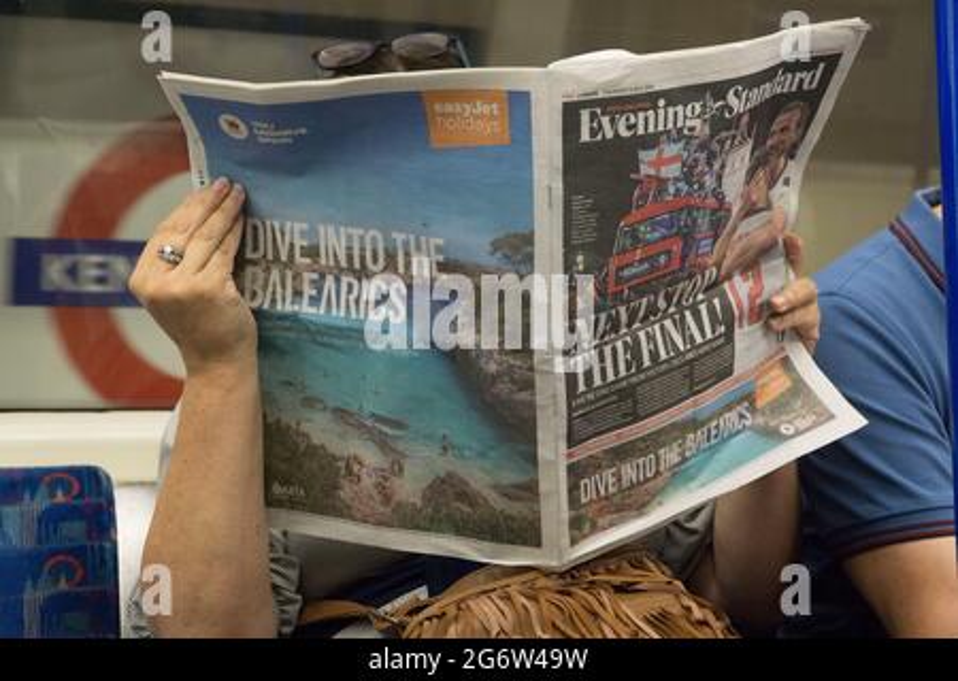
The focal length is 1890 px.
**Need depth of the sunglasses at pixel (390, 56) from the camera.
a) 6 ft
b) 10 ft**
a

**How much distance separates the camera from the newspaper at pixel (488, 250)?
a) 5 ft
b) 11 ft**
a

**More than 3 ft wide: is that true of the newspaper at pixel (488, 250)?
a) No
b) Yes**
a

